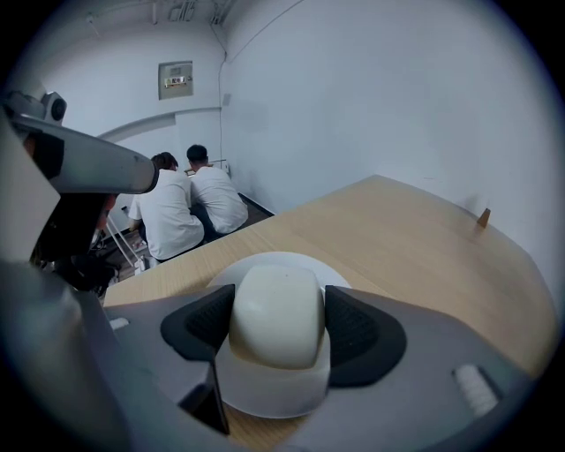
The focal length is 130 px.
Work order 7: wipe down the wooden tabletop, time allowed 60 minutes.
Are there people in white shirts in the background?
Yes, two people
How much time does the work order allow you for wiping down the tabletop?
The work order allows 60 minutes.
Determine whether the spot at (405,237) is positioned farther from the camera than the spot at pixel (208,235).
no
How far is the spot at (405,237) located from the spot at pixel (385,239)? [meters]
0.05
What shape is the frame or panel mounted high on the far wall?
Roughly square
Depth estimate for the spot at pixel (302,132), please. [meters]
0.80
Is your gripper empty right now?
No, it isn't
